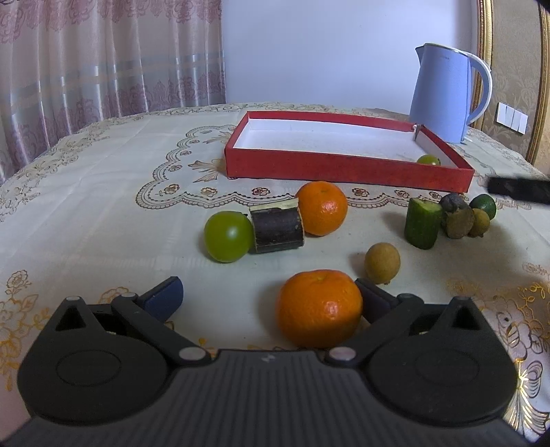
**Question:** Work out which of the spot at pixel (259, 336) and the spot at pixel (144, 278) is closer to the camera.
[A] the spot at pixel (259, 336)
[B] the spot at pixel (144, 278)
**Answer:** A

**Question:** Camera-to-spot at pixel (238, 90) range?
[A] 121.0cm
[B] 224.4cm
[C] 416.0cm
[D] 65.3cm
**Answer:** A

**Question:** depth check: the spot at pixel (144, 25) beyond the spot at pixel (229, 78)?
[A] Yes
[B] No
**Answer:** B

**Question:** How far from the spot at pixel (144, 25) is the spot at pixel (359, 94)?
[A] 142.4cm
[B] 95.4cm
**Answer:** B

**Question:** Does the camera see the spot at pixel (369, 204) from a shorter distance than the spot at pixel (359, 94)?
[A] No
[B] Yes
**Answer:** B

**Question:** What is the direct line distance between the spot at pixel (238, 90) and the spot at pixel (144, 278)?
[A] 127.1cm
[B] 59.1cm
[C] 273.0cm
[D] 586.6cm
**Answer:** A

